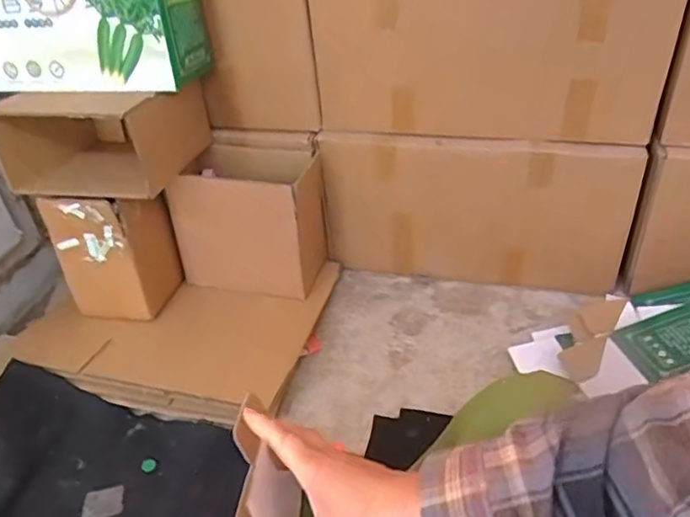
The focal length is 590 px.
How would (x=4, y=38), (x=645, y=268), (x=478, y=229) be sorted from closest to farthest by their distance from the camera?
(x=4, y=38)
(x=645, y=268)
(x=478, y=229)

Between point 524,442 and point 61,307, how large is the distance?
1022mm

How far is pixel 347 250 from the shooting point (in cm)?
130.9

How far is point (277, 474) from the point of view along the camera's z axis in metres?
0.423

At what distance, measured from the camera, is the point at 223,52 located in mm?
1061

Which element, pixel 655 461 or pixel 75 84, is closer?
pixel 655 461

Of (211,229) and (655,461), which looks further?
(211,229)

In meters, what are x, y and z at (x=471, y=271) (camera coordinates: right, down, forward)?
(0.286, 0.029, 1.334)

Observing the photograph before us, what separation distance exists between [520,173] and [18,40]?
880mm

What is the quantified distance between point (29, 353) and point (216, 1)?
70.2 centimetres

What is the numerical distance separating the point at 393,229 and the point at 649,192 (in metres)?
0.496

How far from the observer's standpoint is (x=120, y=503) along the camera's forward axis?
2.980 ft

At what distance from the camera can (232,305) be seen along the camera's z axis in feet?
3.789

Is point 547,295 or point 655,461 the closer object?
point 655,461

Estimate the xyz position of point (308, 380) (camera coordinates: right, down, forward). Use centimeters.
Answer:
(-6.3, 21.2, 103.4)

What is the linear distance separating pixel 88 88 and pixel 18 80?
124 mm

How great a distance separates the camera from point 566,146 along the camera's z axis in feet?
3.328

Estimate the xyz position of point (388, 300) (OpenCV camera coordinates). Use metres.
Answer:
(0.091, 0.086, 1.223)

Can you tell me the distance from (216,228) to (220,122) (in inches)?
8.15

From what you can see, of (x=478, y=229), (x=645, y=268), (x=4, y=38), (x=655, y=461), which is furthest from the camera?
(x=478, y=229)

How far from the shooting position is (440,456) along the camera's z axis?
392 millimetres

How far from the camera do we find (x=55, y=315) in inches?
44.78

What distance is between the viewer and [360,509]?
14.85 inches
